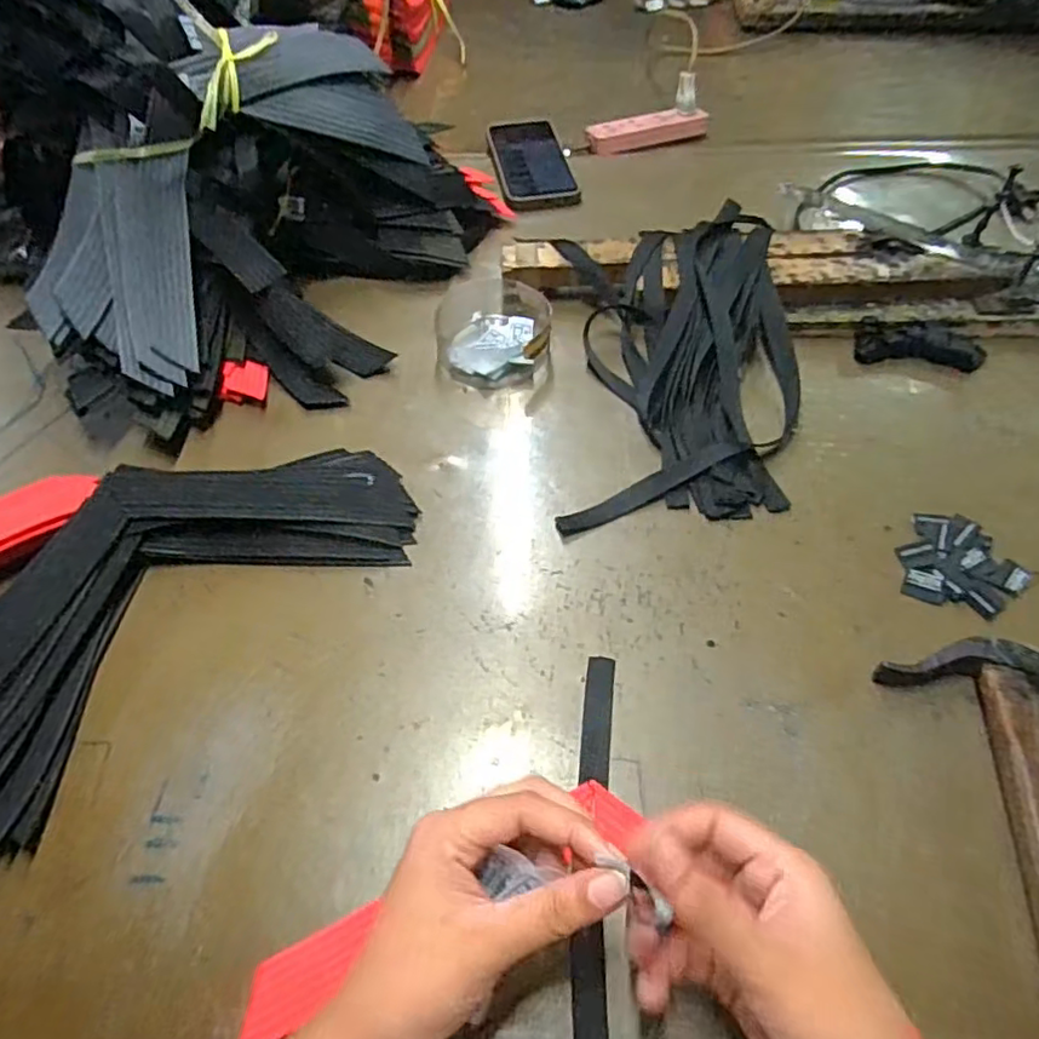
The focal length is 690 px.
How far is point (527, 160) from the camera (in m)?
0.766
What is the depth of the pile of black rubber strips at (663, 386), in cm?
55.6
